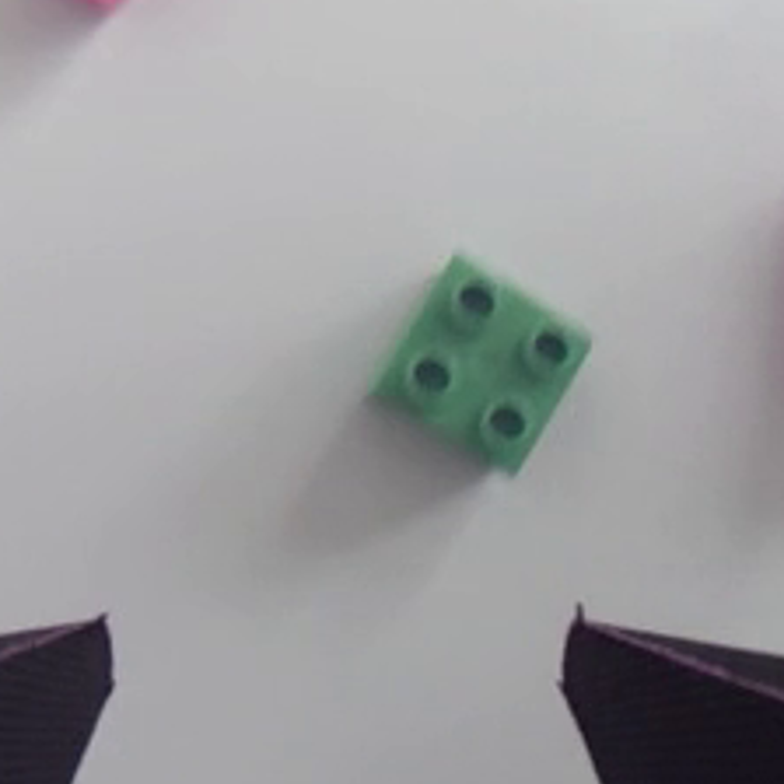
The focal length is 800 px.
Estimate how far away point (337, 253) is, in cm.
16.1
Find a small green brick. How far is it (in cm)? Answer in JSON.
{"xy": [488, 362], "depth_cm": 14.3}
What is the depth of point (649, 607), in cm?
16.3
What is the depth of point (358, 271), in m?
0.16
